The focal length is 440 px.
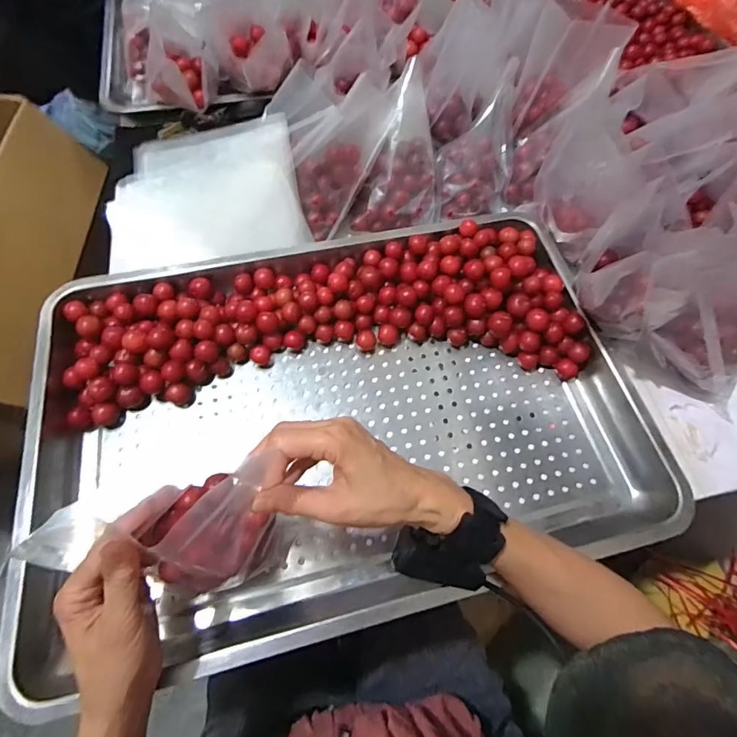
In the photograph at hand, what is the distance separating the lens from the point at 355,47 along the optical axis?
539 mm

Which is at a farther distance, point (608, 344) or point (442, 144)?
point (442, 144)

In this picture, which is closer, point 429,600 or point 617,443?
point 429,600

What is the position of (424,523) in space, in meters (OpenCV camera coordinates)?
(0.039, 0.108, 0.322)

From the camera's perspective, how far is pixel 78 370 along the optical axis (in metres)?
0.442

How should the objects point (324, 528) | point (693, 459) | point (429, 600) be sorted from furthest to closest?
point (693, 459) > point (324, 528) > point (429, 600)

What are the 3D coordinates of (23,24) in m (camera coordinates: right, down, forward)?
(-0.849, -0.848, 1.011)

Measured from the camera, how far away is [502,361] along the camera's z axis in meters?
0.523

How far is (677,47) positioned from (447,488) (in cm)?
86.7

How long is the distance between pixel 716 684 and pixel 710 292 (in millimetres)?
294

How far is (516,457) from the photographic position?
0.477 m

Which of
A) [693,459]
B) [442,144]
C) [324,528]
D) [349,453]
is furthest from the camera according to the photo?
[442,144]

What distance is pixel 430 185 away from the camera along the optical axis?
1.845 ft

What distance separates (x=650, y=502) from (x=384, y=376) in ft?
0.954

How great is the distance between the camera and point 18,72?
107.4 cm

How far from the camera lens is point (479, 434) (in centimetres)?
48.5

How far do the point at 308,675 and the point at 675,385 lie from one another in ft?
1.811

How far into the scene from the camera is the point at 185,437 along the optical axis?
0.475 metres

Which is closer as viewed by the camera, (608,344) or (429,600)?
(429,600)

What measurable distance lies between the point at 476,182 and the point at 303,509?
1.514 feet

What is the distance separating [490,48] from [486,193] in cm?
18.8

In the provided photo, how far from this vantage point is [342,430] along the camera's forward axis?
1.029 feet

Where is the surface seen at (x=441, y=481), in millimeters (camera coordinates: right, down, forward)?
(55, 83, 339)
